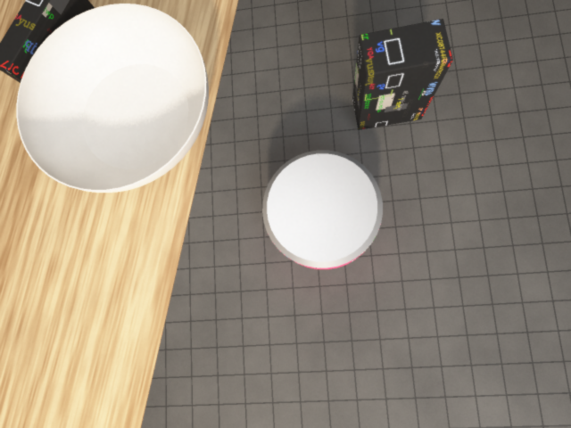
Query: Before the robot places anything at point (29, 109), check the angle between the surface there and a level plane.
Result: 74°
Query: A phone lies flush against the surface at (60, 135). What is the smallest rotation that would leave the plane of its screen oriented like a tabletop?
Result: 44°
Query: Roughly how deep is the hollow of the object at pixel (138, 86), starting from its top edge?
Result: 0.040 m
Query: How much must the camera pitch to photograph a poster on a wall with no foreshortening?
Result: 78°
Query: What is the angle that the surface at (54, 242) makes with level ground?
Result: 0°
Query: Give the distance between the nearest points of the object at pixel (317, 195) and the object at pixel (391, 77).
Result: 0.032 m
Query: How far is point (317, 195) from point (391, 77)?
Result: 0.090 m
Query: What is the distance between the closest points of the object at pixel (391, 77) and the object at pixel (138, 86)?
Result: 0.109 m
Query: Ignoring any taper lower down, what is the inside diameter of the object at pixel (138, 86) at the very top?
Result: 0.151 m
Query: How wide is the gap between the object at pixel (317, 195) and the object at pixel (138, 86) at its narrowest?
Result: 0.065 m
